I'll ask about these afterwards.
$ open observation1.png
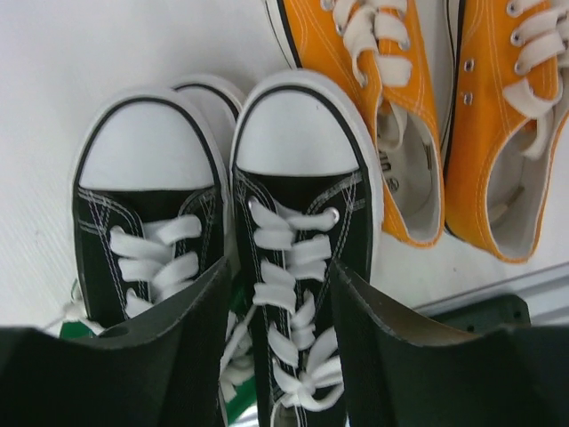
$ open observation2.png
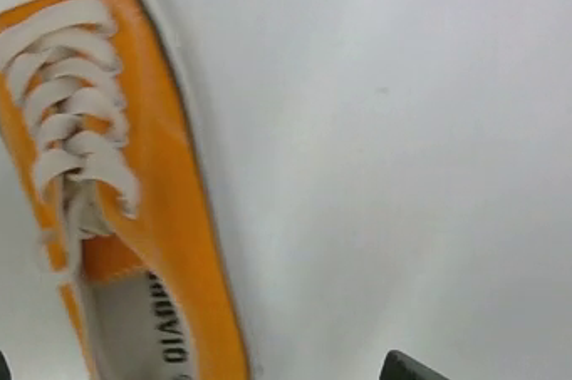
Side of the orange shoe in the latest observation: left.
